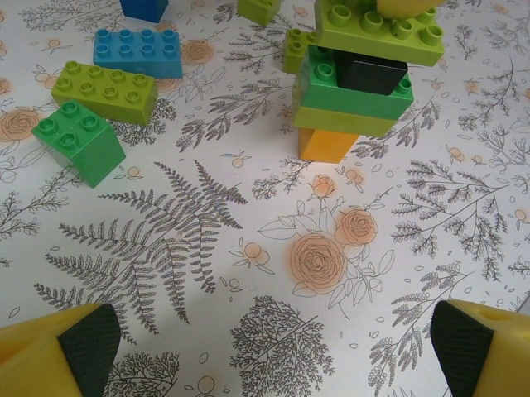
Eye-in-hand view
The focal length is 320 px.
After releasing the lime brick at (350, 26), which way in the camera image should the wrist move to get to the blue brick at (150, 53), right or left? -> left
If the camera swivels sideways, in which direction, left or right, is the green brick at (120, 95) lost before it is ever centred? -> right
Would moving the lime brick at (350, 26) a bit to the right, as the camera sees it, bring it sideways closer to the green brick at (120, 95)? -> no
Sorting objects by depth in ascending order, with depth measured from the camera, which comes first, the blue brick at (150, 53) or the lime brick at (350, 26)? -> the lime brick
